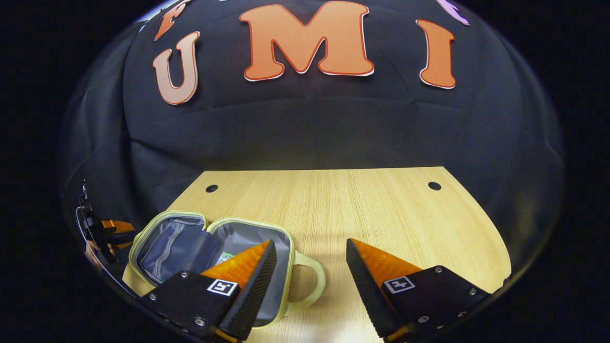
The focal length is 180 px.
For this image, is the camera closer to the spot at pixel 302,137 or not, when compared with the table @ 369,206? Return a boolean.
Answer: False
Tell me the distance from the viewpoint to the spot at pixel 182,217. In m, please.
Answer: About 0.380 m
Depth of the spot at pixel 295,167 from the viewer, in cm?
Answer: About 63.8 cm
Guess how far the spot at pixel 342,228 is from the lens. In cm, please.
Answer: About 40.9 cm
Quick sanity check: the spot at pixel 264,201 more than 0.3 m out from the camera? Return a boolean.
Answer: True
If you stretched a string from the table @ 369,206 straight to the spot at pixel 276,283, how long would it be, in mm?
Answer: About 341 mm
